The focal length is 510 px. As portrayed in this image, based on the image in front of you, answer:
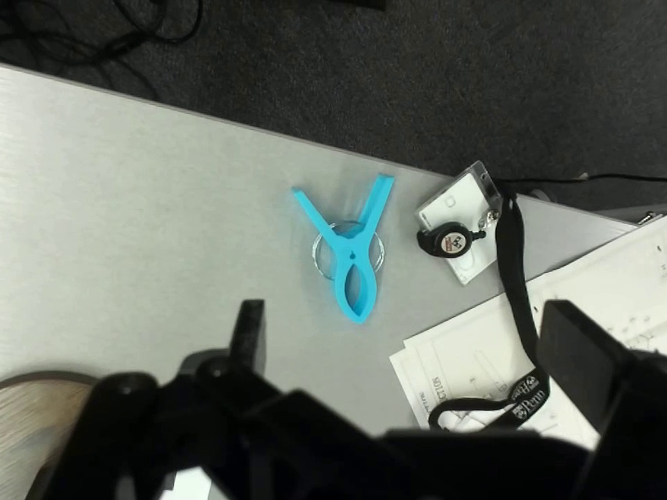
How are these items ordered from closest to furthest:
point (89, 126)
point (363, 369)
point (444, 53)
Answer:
point (89, 126) → point (363, 369) → point (444, 53)

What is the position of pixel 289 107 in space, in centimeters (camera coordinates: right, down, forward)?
(-9.8, -31.5, 112.0)

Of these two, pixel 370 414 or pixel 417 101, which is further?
pixel 417 101

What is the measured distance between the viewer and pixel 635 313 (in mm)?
504

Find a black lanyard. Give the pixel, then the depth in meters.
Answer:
(519, 278), 0.445 meters

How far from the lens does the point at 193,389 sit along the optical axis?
0.360 ft

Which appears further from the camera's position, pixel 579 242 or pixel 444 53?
pixel 444 53

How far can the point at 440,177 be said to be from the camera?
0.427 m

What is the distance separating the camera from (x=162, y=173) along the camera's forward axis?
0.381m

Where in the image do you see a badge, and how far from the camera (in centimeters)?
(465, 201), 42.2 centimeters

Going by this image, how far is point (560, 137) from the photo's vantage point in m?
1.227

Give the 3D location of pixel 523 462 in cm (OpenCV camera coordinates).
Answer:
(3.3, 3.7, 9.1)

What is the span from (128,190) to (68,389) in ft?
0.541

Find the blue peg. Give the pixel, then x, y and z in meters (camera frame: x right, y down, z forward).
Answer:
[350, 243], at (0.013, -0.005, 0.404)

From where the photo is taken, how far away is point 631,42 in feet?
3.932

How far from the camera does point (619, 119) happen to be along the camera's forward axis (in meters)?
1.243

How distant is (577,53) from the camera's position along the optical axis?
117.9cm

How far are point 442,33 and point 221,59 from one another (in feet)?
1.563

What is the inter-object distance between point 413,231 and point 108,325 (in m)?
0.263

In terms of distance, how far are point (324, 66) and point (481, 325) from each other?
797 mm
